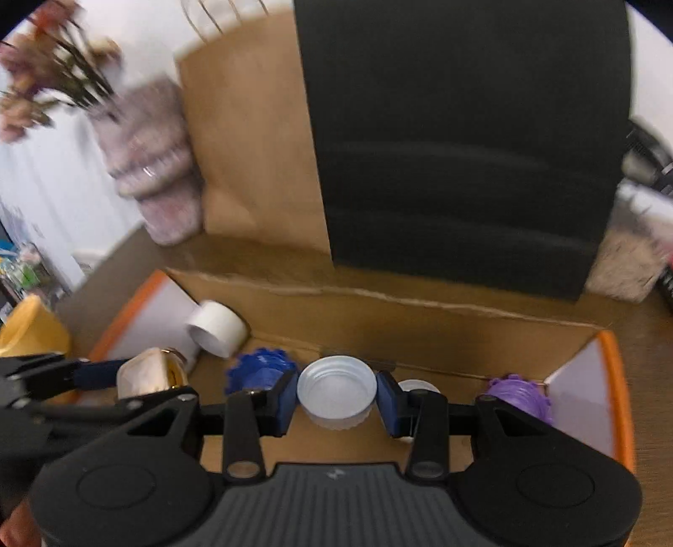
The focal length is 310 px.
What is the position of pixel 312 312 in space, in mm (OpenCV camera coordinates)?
(-17, 6, 214)

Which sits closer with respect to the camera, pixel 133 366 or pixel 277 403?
pixel 277 403

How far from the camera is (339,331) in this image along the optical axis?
219mm

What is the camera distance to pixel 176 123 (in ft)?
1.08

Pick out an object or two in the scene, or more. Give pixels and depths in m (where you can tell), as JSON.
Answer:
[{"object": "small white cap", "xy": [414, 385]}, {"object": "yellow mug", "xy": [30, 332]}, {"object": "white bottle cap", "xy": [336, 396], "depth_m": 0.133}, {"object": "purple cap", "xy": [519, 398], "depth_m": 0.169}]

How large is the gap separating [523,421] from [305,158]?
285mm

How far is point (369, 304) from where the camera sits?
0.19m

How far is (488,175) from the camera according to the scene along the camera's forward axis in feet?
0.67

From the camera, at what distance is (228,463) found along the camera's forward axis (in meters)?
0.06

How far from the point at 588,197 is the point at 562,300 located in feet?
0.35

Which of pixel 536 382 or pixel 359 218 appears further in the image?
pixel 359 218

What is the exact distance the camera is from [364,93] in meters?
0.20

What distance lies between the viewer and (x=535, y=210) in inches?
8.01

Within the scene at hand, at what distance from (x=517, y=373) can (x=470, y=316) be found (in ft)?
0.22

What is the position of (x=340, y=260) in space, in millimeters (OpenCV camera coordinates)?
(3, -44, 319)

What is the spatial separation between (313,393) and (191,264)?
11.94 inches

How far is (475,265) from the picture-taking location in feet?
0.86

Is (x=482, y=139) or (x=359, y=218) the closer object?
(x=482, y=139)
